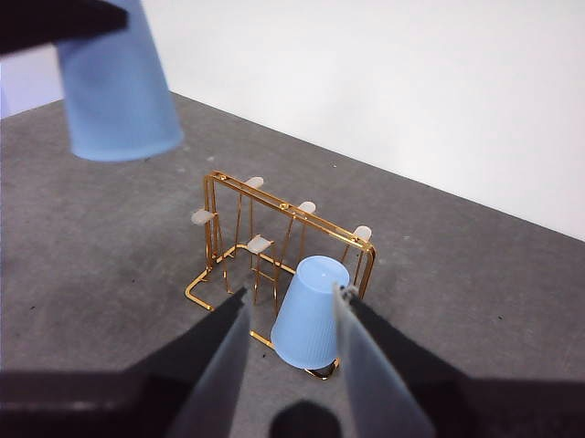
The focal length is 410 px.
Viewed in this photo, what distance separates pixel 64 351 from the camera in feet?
1.554

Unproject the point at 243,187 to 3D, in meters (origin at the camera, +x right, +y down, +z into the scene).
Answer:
(-0.065, -0.035, 0.477)

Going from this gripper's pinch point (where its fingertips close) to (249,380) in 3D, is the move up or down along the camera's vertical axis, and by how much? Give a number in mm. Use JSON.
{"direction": "down", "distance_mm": 161}

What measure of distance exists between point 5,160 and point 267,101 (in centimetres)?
51.1

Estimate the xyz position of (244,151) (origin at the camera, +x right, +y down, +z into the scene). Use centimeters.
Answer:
(-11.4, -13.6, 85.2)

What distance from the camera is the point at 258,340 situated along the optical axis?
51.7 cm

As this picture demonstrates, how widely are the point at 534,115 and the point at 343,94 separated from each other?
340 millimetres

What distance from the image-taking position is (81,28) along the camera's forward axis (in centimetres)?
17.6

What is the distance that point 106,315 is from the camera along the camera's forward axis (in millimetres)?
517

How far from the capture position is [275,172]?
81.0cm

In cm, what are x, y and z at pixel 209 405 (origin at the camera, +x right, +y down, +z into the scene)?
(-1.9, 3.9, 8.6)

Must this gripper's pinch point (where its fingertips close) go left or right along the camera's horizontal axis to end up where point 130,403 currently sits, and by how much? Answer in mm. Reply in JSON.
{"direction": "left", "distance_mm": 21}

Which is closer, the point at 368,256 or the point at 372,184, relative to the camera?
the point at 368,256

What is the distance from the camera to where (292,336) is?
0.439m

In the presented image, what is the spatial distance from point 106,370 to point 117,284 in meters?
0.128

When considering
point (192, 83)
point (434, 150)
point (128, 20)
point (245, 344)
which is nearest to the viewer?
point (245, 344)

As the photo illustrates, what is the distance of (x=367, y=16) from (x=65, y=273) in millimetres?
632

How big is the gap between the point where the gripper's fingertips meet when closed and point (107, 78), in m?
0.148

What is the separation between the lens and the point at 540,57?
2.085 feet

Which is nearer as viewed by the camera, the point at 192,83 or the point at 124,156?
the point at 124,156

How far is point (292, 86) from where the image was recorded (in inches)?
34.17

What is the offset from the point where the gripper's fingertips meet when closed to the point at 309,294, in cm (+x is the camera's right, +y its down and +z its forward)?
(1.0, 5.0, 27.2)

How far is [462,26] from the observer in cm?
66.4

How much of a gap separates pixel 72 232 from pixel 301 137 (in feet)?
1.643

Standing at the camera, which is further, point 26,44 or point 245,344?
point 26,44

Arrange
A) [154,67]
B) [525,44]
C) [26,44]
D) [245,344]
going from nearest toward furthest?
[245,344] → [26,44] → [154,67] → [525,44]

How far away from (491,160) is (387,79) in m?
0.241
